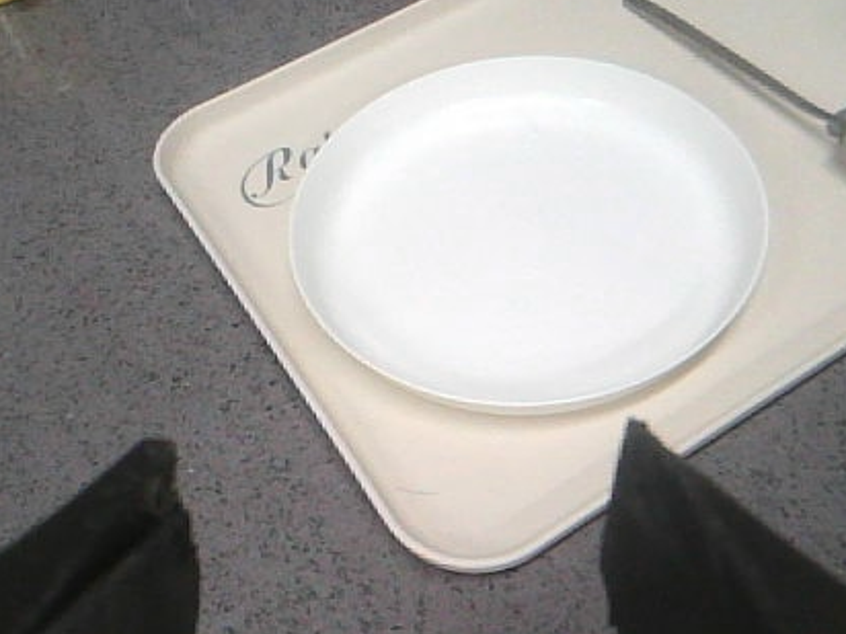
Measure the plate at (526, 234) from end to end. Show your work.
True span ≈ 18.2 cm
Edges: (290, 233), (766, 233)
Span in the image = 766 − 290 = 476 px
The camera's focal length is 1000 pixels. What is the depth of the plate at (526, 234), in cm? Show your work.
Depth = focal length × true span / span in the image = 1000 × 18.2 / 476 = 38.2 cm
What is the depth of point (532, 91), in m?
0.45
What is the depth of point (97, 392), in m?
0.39
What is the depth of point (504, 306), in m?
0.38
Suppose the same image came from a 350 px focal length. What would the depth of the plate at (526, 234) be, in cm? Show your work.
Depth = focal length × true span / span in the image = 350 × 18.2 / 476 = 13.4 cm
